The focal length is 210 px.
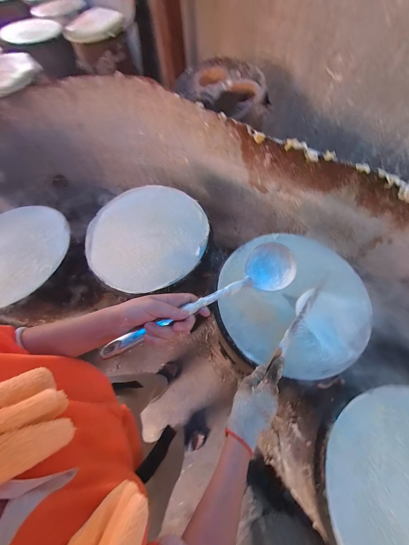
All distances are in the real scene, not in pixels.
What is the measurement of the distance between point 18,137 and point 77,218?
49.4 centimetres

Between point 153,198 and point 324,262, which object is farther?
point 153,198

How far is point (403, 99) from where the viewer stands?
613 millimetres

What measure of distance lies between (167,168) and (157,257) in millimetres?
682

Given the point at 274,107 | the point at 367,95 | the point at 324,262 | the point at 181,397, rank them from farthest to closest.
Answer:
the point at 181,397 → the point at 274,107 → the point at 367,95 → the point at 324,262

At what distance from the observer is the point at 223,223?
3.828 feet

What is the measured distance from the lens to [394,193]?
1.639ft

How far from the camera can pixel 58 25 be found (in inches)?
60.96

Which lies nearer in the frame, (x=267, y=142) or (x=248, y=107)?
(x=267, y=142)

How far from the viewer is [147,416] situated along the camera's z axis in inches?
44.65

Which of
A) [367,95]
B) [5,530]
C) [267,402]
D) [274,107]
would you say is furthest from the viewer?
[274,107]

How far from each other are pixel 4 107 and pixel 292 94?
3.707 ft

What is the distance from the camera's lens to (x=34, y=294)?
0.586 m

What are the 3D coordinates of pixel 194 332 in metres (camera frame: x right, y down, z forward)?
(-0.062, 0.384, 1.325)

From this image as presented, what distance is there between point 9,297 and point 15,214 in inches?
13.16

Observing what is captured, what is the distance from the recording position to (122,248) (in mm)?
615

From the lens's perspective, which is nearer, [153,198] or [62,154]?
[153,198]

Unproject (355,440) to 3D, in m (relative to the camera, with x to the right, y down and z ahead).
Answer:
(0.297, 0.331, 0.407)

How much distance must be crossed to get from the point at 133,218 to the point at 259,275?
45.9cm

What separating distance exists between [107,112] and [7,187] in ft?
1.695

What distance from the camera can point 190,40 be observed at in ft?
3.738

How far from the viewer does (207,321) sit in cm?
133.2

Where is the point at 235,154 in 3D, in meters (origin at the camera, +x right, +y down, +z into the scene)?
(0.104, -0.398, 0.694)
